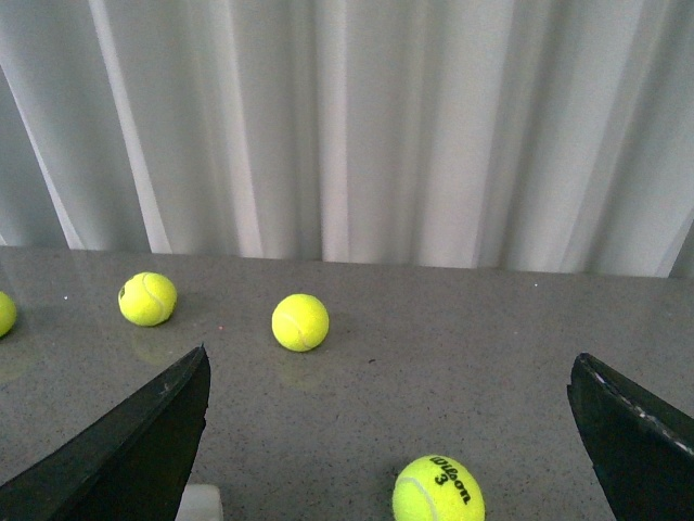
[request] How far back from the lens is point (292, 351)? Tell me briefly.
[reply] About 20.8 in from the camera.
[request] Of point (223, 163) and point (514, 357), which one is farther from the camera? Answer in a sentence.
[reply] That's point (223, 163).
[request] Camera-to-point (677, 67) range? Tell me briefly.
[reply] Maybe 22.0 in.
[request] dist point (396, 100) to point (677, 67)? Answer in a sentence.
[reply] It comes to 14.4 in.
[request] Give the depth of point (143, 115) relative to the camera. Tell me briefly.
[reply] 24.2 in.
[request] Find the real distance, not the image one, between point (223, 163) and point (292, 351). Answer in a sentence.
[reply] It comes to 13.0 in.
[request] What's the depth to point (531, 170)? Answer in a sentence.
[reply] It's 26.0 in away.
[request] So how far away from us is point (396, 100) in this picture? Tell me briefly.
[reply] 24.0 in.
